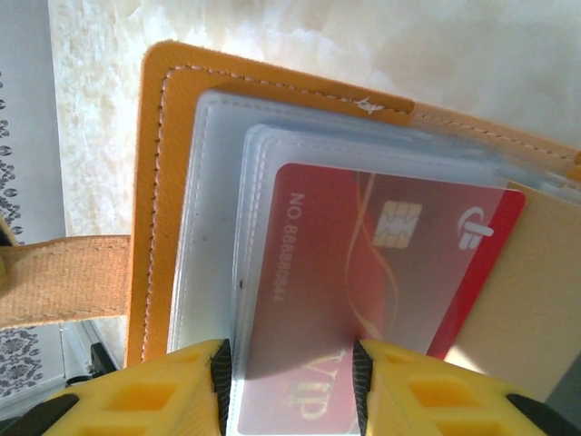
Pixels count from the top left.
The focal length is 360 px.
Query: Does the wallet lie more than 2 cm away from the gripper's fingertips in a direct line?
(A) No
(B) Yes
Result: B
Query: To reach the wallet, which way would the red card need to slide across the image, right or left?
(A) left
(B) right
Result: A
